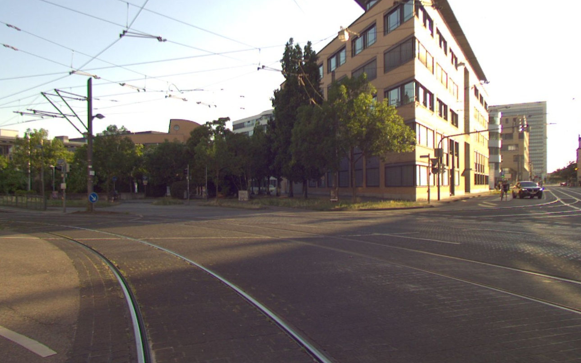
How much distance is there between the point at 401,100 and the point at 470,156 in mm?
32330

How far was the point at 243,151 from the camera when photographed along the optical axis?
4713 centimetres

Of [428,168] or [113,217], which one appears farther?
[428,168]

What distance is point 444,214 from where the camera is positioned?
802 inches

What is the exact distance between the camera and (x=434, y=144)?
148 feet

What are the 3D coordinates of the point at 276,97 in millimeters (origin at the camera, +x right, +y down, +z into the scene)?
(-1540, -8662, 47618)

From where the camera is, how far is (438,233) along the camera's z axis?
12.7 m

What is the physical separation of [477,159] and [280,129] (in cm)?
4817

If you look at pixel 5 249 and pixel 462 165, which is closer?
pixel 5 249

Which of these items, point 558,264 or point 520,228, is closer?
point 558,264

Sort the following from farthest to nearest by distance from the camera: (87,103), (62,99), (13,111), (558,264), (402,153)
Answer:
(402,153) > (87,103) > (62,99) > (13,111) > (558,264)

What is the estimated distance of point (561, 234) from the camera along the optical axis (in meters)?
11.9

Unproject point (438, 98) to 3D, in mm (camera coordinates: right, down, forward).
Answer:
(15728, -8551, 48231)

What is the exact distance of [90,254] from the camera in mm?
9638

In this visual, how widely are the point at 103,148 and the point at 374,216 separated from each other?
34.6 m

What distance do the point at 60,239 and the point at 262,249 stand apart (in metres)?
6.57

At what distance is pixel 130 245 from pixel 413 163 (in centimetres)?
3104

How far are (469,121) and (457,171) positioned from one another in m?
13.2

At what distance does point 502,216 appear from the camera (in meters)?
19.2

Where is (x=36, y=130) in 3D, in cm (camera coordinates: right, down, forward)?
(-3000, -591, 5269)

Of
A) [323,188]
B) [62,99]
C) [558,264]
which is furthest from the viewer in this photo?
[323,188]

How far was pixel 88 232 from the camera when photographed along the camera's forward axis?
563 inches

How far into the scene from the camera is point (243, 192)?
45605mm
